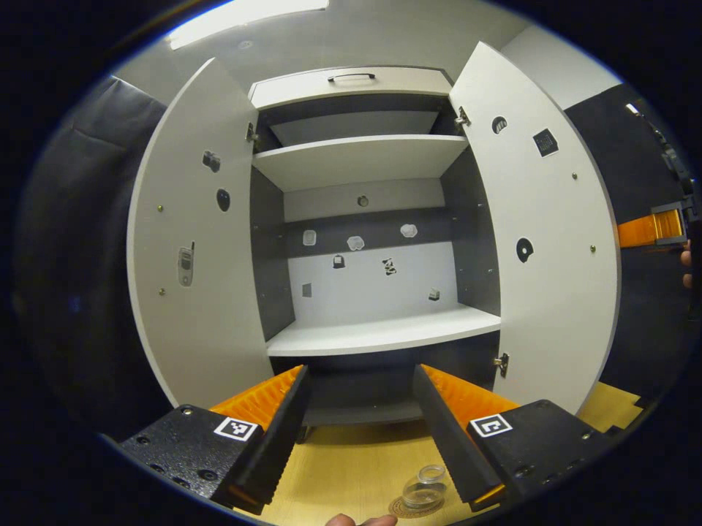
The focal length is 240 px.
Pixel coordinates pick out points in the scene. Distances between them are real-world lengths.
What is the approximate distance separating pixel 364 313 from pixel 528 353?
0.455m

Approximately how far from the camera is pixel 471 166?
16.91 inches

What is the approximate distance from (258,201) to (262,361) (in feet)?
1.235

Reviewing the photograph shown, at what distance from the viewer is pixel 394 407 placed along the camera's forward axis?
421mm

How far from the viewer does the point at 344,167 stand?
542 mm

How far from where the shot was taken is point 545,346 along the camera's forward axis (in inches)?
9.14

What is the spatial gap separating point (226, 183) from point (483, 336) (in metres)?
0.609

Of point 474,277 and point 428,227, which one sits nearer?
point 474,277

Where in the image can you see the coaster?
[413,508]

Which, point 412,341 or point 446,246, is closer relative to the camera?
point 412,341

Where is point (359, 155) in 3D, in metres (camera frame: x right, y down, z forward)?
(0.017, -0.278, 0.480)

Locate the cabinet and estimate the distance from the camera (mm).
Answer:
(361, 241), 660 mm

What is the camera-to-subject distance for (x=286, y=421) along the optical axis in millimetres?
83

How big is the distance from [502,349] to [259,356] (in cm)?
45.2

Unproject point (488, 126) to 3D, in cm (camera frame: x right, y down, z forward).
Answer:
(24.1, -28.0, 29.3)

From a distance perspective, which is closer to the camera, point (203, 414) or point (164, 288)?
point (203, 414)

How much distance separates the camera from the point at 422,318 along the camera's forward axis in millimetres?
532

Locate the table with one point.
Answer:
(346,467)

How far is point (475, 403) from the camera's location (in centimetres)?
8.2

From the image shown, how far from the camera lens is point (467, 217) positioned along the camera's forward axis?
0.512m
